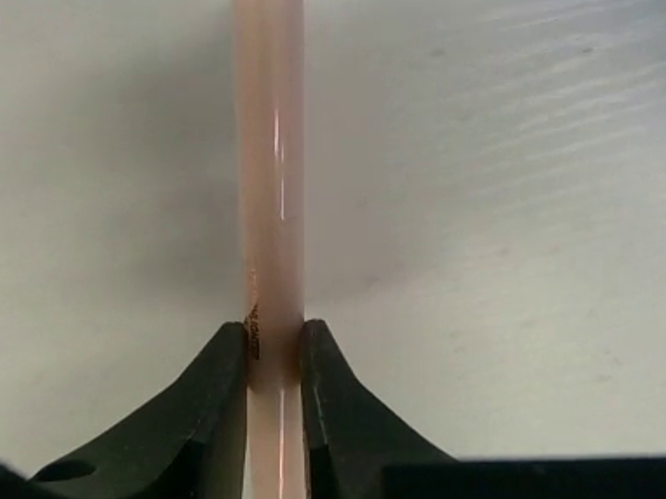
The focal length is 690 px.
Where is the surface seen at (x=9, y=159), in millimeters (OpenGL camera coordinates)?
(-81, 23, -167)

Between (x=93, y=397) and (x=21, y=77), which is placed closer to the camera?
(x=21, y=77)

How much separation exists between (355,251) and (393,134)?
3.0 centimetres

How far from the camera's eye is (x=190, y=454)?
0.078 metres

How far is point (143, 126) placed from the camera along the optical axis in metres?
0.161

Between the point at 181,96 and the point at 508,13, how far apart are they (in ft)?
0.243

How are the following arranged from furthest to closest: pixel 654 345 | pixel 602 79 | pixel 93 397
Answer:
1. pixel 93 397
2. pixel 654 345
3. pixel 602 79

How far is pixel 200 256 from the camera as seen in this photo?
0.173 metres

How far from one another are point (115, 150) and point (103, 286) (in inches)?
1.48

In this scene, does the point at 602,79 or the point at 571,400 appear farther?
the point at 571,400

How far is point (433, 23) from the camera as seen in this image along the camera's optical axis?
0.482 ft

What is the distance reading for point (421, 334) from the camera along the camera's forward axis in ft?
0.576

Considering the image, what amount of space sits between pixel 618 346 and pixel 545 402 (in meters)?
0.023

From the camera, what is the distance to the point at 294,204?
0.153 metres

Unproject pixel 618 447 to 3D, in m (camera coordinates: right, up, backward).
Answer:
(0.075, -0.052, -0.183)

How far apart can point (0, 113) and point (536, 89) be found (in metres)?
0.125

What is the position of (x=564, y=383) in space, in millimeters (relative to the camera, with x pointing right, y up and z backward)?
(59, -34, -178)

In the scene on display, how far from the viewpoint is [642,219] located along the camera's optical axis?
16.0cm

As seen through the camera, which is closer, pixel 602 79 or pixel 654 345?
pixel 602 79

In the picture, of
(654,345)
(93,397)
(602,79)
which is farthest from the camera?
(93,397)

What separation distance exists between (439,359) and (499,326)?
18 mm

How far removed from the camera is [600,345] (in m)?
0.172

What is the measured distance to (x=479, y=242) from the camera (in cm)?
16.5
